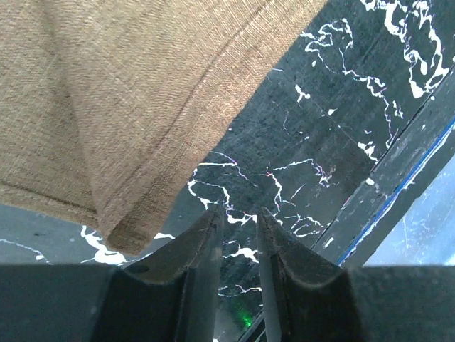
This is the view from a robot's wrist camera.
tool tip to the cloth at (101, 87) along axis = 1.9 centimetres
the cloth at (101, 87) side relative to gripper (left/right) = Left
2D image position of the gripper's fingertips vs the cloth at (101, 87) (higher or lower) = Lower
